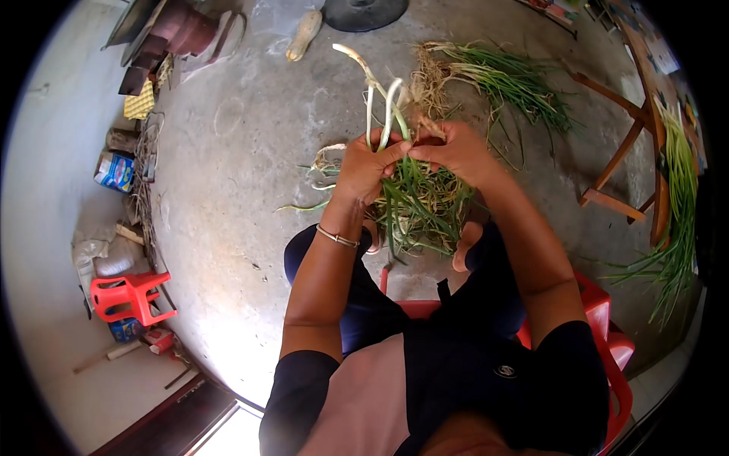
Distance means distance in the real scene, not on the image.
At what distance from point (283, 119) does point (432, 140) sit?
2.536ft

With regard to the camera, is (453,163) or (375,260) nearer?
(453,163)

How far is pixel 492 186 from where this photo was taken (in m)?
0.250

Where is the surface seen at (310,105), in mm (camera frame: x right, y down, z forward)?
(-190, -489, 841)

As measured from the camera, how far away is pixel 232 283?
1.062m

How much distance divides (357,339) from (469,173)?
0.355 m

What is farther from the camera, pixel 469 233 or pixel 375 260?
pixel 375 260

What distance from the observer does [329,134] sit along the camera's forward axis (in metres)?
0.823

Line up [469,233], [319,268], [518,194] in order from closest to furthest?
[518,194] < [319,268] < [469,233]

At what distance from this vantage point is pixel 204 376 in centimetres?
136.6

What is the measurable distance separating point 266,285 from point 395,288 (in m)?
0.586

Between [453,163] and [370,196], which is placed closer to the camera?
[453,163]

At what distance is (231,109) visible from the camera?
944mm

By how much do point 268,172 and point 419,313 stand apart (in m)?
0.791

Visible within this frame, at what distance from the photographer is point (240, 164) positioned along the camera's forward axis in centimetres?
96.2

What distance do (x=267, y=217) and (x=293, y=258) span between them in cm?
62.5

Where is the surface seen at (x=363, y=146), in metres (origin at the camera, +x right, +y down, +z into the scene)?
(0.008, -0.109, 0.302)

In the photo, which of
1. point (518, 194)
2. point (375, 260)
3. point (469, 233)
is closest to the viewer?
point (518, 194)

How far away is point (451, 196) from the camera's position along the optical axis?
0.732 meters

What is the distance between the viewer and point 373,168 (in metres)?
0.287

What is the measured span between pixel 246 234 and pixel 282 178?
12.88 inches

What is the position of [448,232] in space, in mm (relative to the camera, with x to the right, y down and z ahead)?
(317, 19, 775)

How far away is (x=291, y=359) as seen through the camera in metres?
0.272
